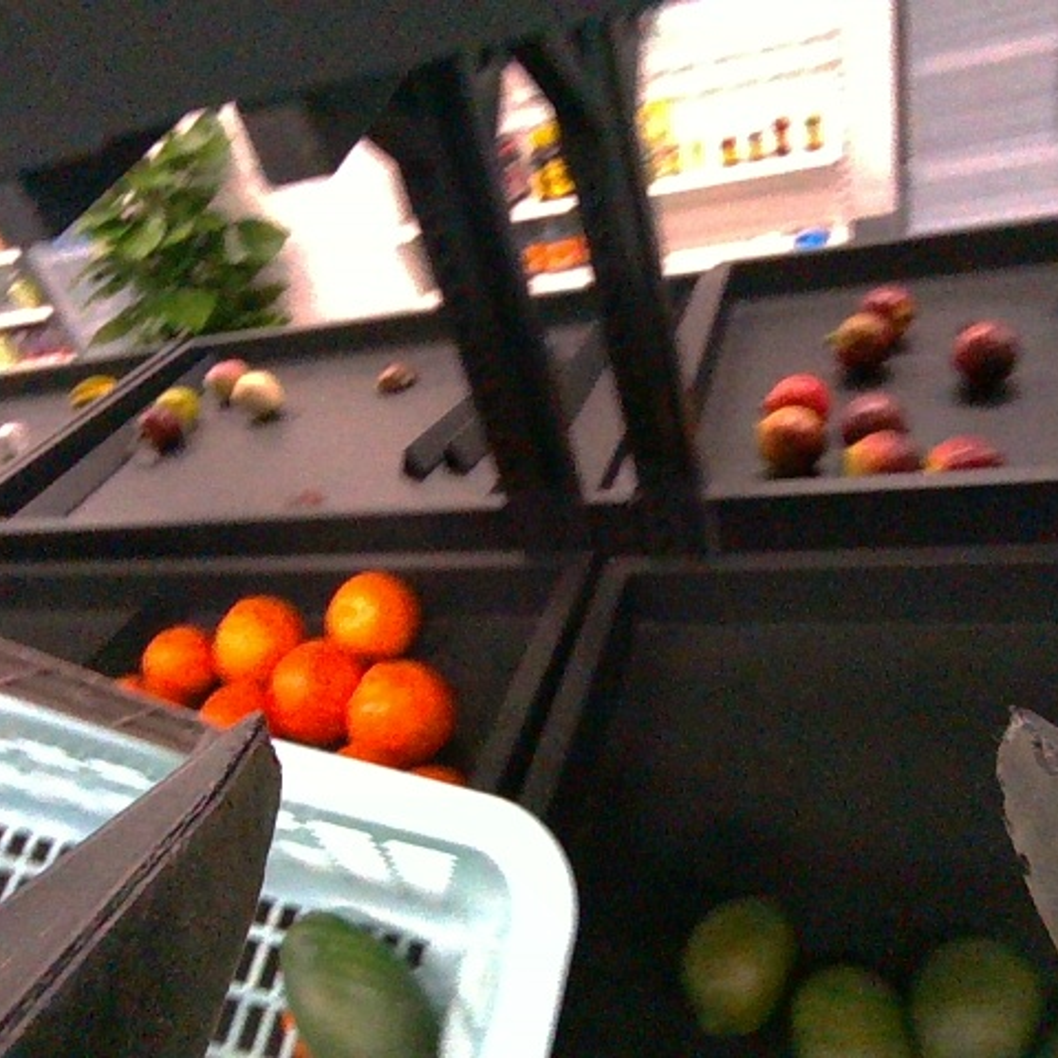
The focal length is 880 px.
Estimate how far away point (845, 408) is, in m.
1.115
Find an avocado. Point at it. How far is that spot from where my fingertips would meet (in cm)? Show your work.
Where the fingertips would meet: at (616, 737), depth ≈ 10.0 cm
Avocado: at (351, 990), depth ≈ 34.0 cm
Ahead = object depth − fingertip depth = 34.0 − 10.0 = 24.0 cm
Right of the fingertips ≈ -8.4 cm
Down from the fingertips ≈ 15.4 cm
Straight-line distance = √(ahead² + right² + down²) = √(24.0² + (-8.4)² + 15.4²) = 29.7 cm
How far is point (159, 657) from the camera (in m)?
0.946
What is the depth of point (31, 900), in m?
0.067
